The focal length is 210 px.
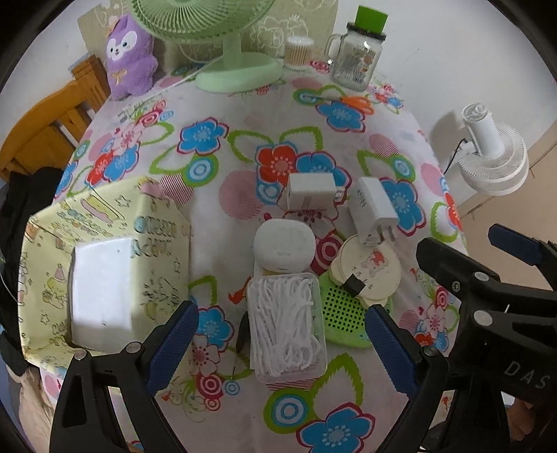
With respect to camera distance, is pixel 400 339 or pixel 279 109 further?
pixel 279 109

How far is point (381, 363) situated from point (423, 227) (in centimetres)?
17.8

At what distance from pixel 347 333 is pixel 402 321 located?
0.072 meters

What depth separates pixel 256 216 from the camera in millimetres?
227

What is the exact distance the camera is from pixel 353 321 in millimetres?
192

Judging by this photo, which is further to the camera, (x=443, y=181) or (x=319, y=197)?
(x=443, y=181)

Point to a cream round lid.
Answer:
(367, 270)

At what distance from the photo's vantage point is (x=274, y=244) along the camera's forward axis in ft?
0.580

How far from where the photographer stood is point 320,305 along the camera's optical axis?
16.7 centimetres

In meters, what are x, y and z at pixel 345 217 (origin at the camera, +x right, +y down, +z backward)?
(0.074, -0.029, -0.234)

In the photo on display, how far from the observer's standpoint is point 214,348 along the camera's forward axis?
0.596ft

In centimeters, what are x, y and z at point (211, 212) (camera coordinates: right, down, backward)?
(-7.7, -3.4, -22.5)

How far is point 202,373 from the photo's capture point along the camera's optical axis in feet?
0.565

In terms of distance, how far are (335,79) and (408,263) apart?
1.202 feet

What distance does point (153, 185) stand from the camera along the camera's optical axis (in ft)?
0.438

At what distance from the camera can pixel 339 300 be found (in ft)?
0.647

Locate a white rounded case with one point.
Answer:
[284,246]

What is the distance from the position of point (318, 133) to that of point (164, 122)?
0.248 meters

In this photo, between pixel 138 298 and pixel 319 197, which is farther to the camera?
pixel 319 197

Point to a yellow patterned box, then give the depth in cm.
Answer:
[104,258], 19.2 cm
